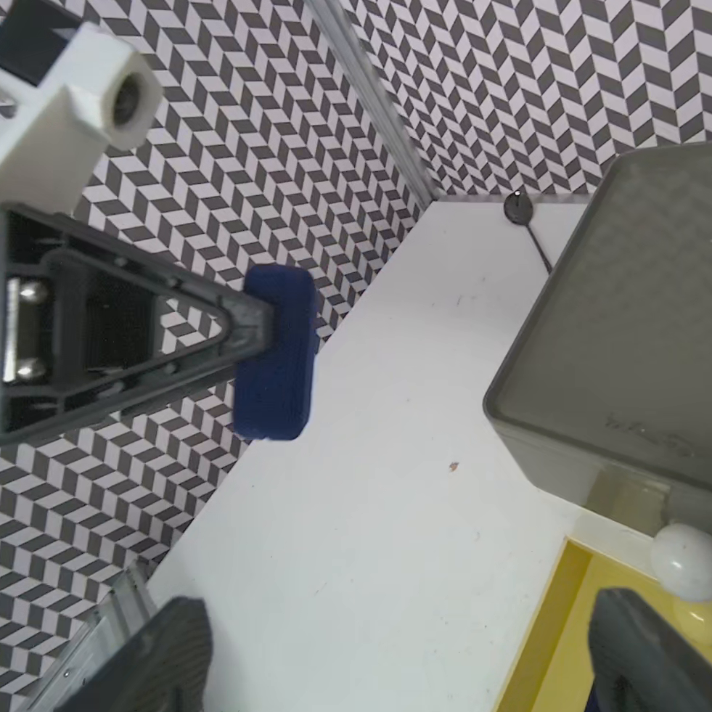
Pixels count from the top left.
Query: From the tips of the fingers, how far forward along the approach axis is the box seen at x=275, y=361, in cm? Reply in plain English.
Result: Depth-wise, along the approach, the box seen at x=275, y=361 lies in front of the fingers by 9.2 centimetres.
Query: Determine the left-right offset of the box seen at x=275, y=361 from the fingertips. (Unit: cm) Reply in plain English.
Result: For the fingers to line up with the box seen at x=275, y=361, the hand should shift 3.4 centimetres left.
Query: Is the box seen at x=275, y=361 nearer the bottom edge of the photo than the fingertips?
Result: No.
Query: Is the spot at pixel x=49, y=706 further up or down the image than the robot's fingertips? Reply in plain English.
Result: In the image, the spot at pixel x=49, y=706 appears further down.
